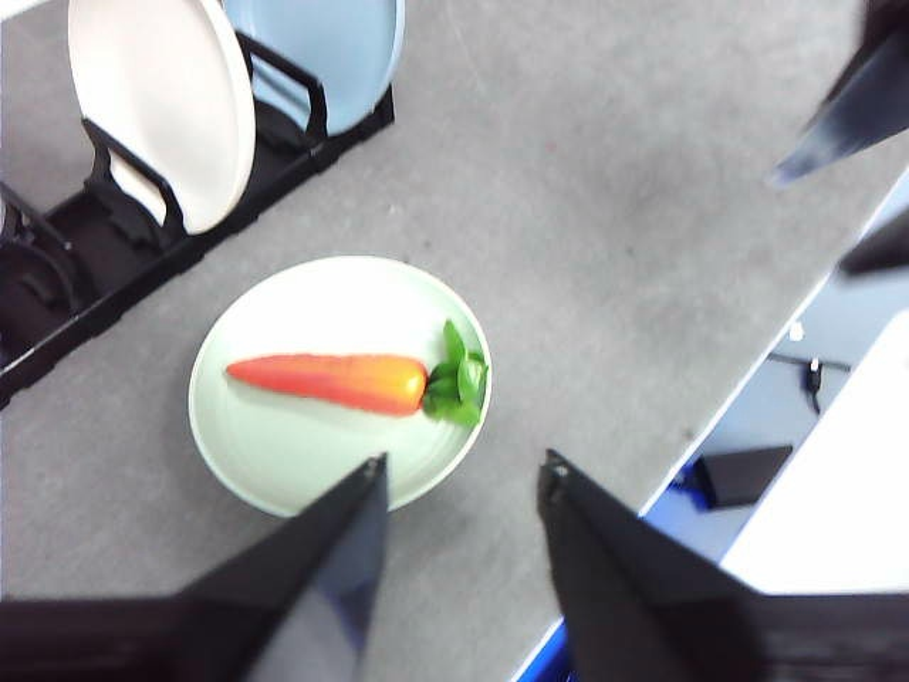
Input: Tell me the x, y, z offset in cm from the gripper's fingertips to the carrot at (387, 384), along camera axes x right, y up, z backward.
Output: (-5.1, -0.1, -29.0)
